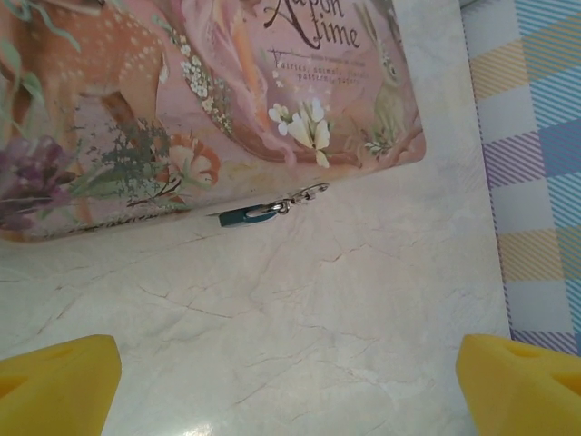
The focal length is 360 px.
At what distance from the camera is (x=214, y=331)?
0.205m

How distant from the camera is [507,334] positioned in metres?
0.577

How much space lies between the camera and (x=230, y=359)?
0.688 ft

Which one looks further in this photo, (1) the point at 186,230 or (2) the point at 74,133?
(1) the point at 186,230

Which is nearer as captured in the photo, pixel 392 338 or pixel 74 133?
pixel 74 133

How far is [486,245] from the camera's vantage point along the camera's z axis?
22.06 inches

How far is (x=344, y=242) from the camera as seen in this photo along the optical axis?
303 mm

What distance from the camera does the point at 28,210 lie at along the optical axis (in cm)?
7.9

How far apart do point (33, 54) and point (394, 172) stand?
34.9 cm

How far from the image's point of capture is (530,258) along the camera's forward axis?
2.049 feet

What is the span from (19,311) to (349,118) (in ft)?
0.556

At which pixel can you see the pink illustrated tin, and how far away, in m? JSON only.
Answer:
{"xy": [227, 100], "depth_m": 0.126}

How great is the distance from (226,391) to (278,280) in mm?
76

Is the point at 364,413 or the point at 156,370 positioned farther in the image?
the point at 364,413

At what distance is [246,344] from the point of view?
219 mm

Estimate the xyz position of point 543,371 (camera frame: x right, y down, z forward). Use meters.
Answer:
(0.051, 0.030, 0.070)

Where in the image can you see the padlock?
(247, 215)

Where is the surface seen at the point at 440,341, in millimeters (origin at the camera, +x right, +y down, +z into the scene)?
(176, 138, 401)

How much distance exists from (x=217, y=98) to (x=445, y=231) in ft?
1.339
